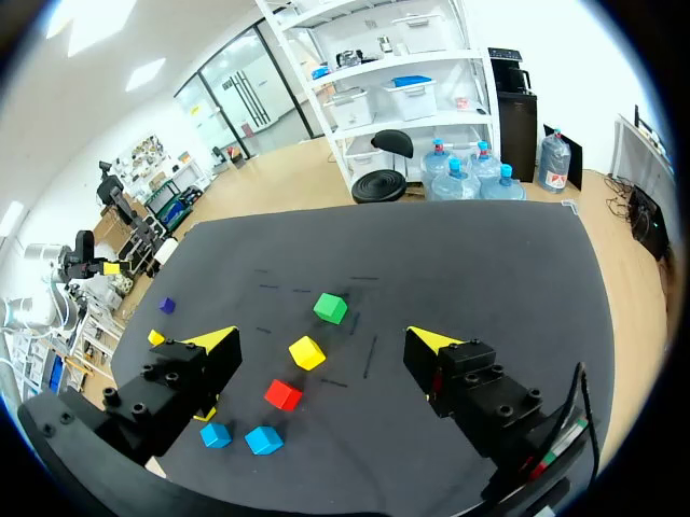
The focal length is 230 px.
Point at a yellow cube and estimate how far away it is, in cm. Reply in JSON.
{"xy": [305, 350], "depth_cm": 26.3}
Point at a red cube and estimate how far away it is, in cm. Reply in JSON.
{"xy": [281, 393], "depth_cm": 23.2}
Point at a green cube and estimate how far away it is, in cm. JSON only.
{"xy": [331, 307], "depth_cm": 29.5}
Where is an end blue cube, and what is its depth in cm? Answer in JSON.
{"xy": [166, 306], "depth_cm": 46.7}
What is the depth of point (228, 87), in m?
2.786
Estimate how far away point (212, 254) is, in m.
0.574
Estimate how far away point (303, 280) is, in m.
0.387
